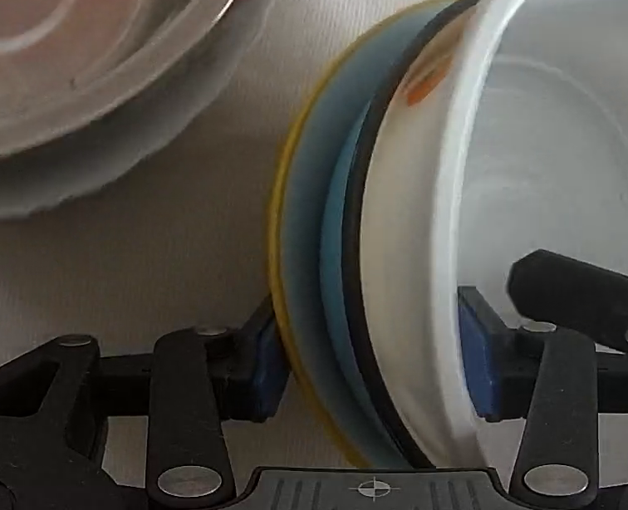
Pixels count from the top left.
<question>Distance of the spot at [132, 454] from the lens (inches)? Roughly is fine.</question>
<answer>About 7 inches.</answer>
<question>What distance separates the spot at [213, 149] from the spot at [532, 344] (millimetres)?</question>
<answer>About 129 millimetres.</answer>
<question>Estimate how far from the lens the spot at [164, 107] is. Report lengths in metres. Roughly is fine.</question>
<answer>About 0.15 metres.</answer>
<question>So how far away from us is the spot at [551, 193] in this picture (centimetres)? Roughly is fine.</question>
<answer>About 16 centimetres.</answer>
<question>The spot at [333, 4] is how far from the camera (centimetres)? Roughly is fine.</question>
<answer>About 22 centimetres.</answer>
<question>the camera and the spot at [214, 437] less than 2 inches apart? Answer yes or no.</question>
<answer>No.</answer>
